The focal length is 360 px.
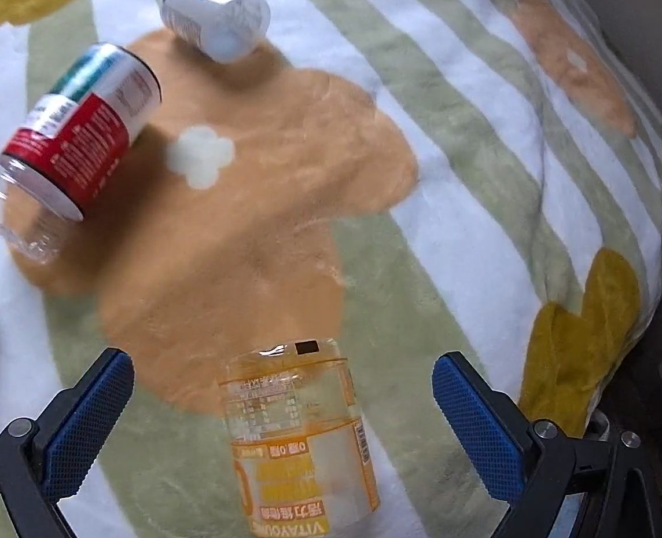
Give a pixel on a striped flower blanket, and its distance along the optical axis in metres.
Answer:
(459, 141), 0.246 metres

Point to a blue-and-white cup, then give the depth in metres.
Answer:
(216, 17), 0.176 metres

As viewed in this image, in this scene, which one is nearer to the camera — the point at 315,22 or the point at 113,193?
the point at 113,193

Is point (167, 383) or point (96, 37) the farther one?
point (96, 37)

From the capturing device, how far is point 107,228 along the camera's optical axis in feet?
0.55

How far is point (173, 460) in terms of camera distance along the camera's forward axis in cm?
14.4

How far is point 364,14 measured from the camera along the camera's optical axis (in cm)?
27.6

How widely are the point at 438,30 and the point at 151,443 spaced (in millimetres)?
410

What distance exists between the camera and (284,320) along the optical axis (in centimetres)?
17.8

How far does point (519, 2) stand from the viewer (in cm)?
35.3

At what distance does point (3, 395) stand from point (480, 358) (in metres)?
0.27

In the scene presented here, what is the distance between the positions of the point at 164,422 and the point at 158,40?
0.27 meters

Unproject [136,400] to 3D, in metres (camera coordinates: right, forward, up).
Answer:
(-0.092, 0.147, -0.065)

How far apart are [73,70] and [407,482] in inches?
11.29

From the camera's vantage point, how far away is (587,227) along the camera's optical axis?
0.841 feet

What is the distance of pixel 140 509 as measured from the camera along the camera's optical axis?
0.13 m

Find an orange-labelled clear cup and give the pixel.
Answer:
(302, 436)

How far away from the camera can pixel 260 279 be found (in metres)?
0.18

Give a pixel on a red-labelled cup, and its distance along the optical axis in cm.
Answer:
(83, 141), 13.0 cm

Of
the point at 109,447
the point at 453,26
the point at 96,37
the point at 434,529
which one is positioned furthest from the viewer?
the point at 453,26

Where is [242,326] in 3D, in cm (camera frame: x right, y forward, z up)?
(-4.3, 17.2, -2.9)
